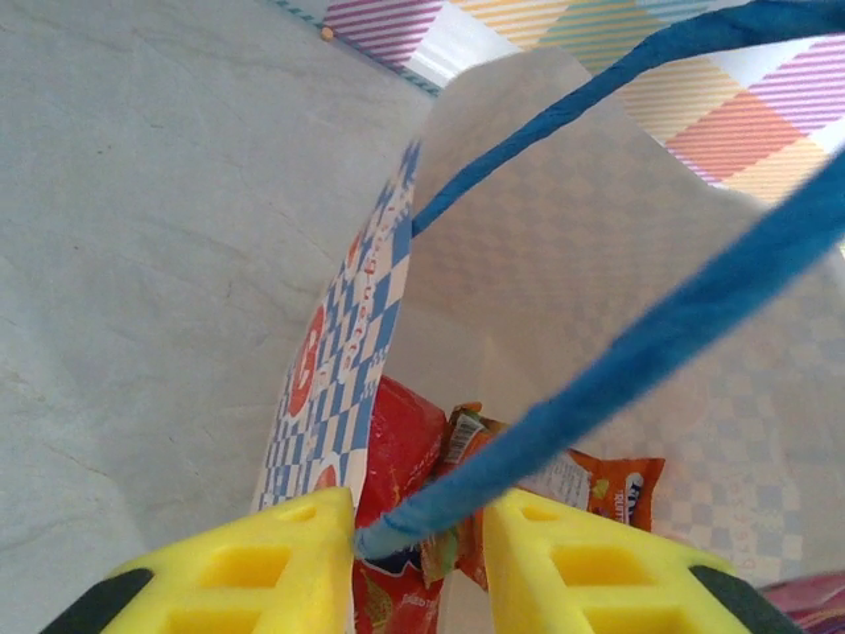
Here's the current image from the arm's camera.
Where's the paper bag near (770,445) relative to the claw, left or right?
right
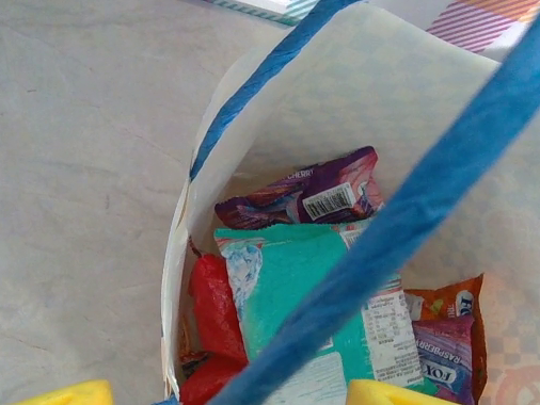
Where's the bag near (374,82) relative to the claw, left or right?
right
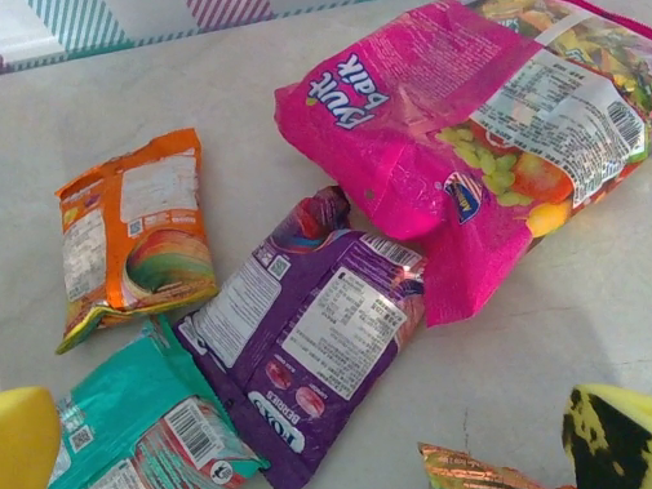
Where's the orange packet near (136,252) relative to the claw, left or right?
left
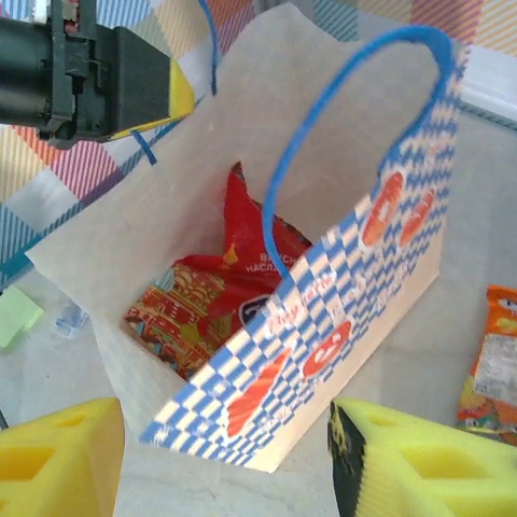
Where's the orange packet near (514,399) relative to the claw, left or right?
right
